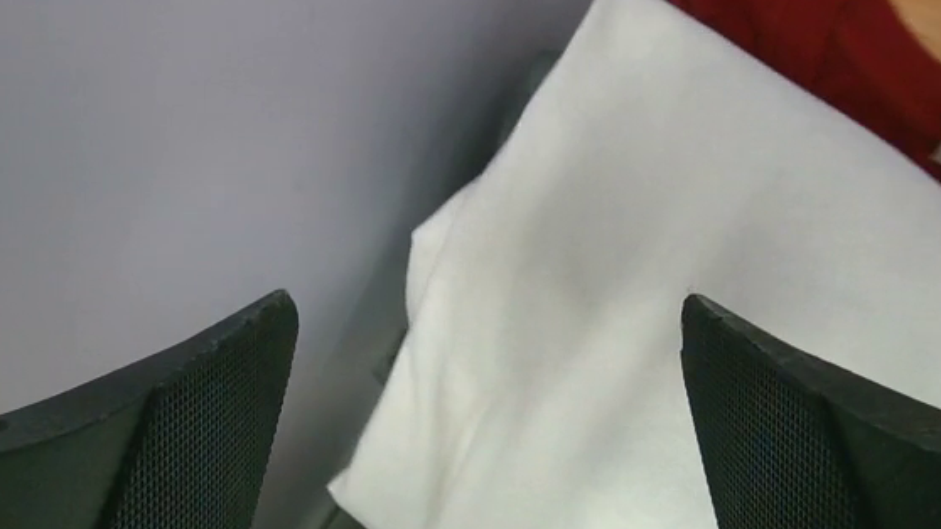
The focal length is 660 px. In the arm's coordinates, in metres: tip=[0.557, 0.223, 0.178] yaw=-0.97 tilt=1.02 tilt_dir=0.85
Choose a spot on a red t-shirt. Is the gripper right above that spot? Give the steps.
Red t-shirt: pixel (827, 31)
Where the gripper would land: (562, 311)
Offset right in the picture ≈ 0.087 m
Offset up in the picture ≈ 0.110 m
Picture right, in the arm's axes = (cos(yaw), sin(yaw)) = (cos(-0.97), sin(-0.97)) = (0.565, -0.825)
Picture up, in the arm's axes = (-sin(yaw), cos(yaw)) = (0.825, 0.565)
Move = offset right × picture right + offset up × picture up = 0.087 × (0.565, -0.825) + 0.110 × (0.825, 0.565) = (0.140, -0.010) m
New position = tip + move = (0.557, 0.223) + (0.140, -0.010) = (0.697, 0.213) m
Distance to move = √(0.140² + (-0.010)²) = 0.140 m
Lined up (within 0.02 m)? 0.140 ≥ 0.02, so no
